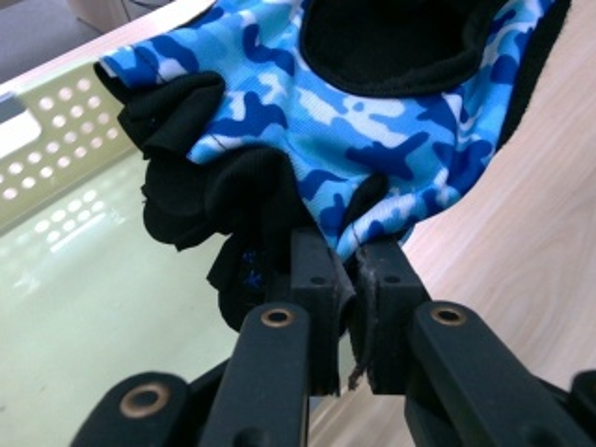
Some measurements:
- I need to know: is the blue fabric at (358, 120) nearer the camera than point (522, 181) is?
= yes
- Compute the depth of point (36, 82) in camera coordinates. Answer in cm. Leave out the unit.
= 29.1
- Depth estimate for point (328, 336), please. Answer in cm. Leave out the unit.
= 7.3
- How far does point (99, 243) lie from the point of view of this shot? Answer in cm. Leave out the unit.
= 30.2
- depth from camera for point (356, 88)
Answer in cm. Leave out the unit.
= 8.6
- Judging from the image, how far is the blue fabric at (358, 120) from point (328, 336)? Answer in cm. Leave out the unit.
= 4.4
